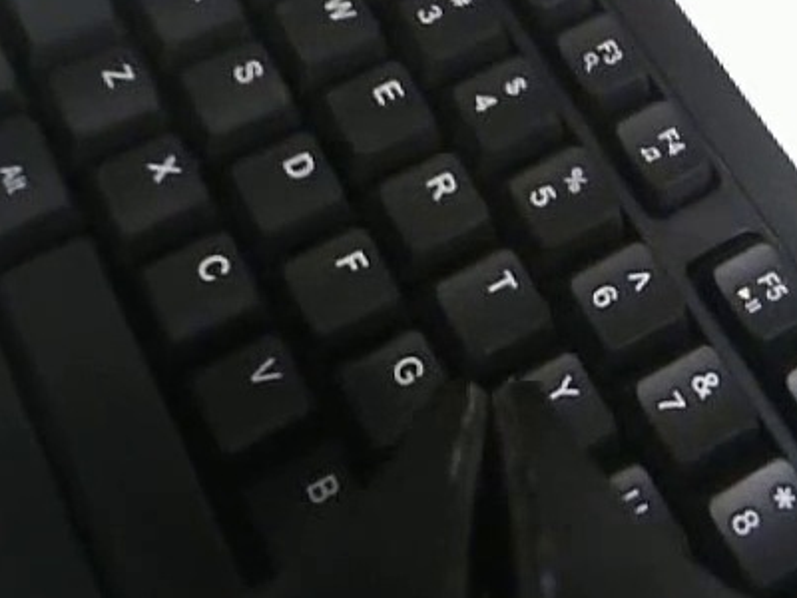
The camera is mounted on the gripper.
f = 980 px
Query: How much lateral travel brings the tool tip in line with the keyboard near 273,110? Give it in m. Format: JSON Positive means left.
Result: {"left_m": 0.034}
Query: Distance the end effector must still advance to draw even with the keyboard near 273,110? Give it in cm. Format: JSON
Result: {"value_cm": 5.6}
